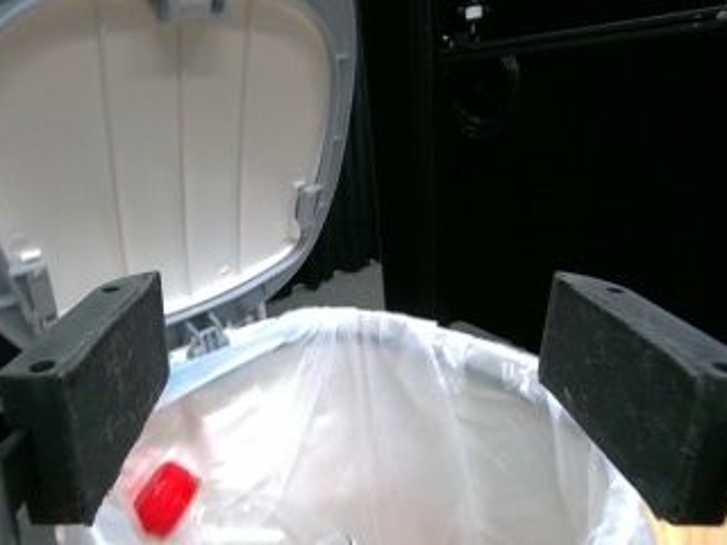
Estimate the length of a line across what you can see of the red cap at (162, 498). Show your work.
Physical size ≈ 2.2 cm
Opposite edges: (145, 486), (183, 512)
Size in the image = √((183 − 145)² + (512 − 486)²) = 46 px
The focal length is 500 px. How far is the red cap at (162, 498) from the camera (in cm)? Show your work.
Depth = focal length × physical size / size in the image = 500 × 2.2 / 46 = 23.9 cm
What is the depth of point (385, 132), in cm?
131.4
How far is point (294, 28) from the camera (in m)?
0.225
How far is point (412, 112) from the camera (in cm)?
123.6
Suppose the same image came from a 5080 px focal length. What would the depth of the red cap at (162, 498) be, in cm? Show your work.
Depth = focal length × physical size / size in the image = 5080 × 2.2 / 46 = 243.0 cm
